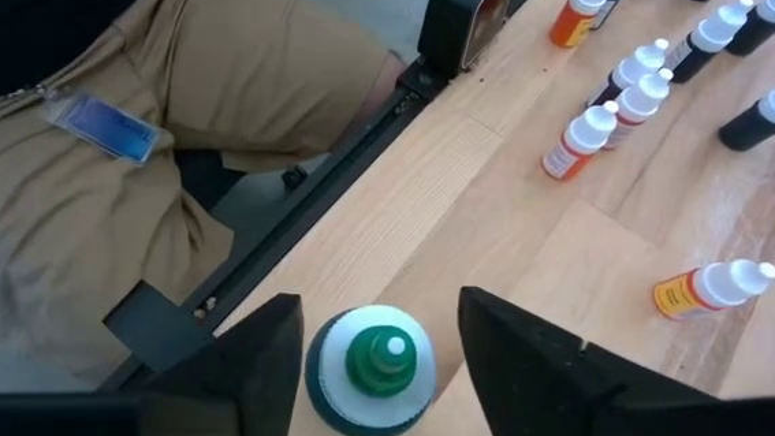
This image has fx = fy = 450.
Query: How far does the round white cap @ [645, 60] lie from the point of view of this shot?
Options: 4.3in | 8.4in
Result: 8.4in
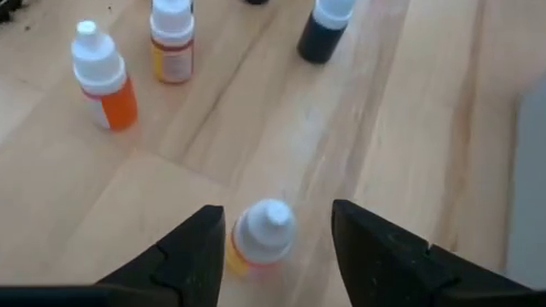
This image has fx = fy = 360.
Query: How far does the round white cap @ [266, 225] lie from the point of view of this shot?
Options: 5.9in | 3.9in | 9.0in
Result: 3.9in
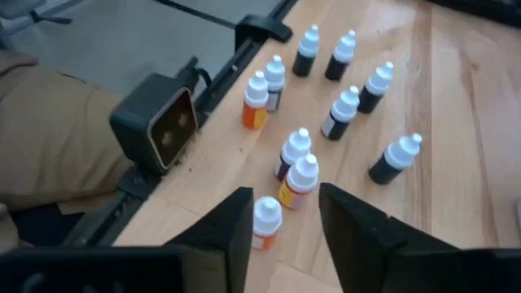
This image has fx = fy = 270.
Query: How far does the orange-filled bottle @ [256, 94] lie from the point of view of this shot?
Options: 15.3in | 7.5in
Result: 7.5in
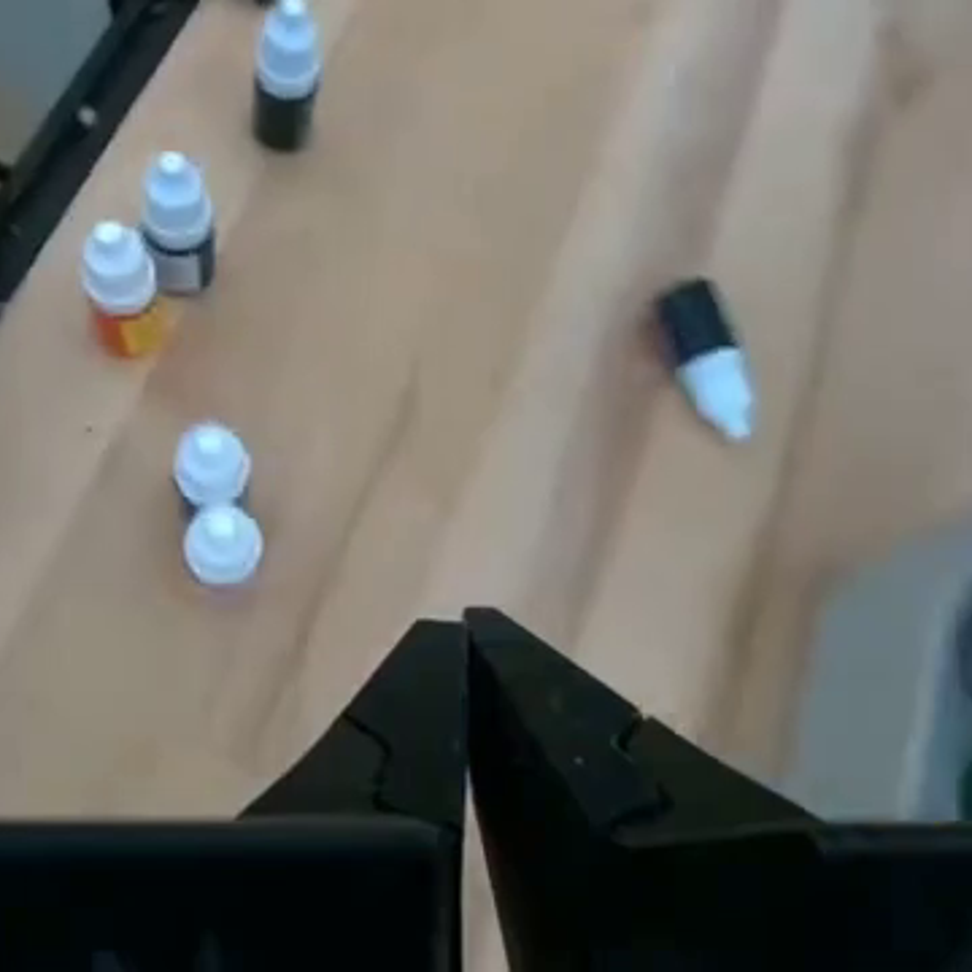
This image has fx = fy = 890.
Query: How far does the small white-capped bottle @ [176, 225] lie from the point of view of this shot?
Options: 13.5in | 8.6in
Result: 8.6in
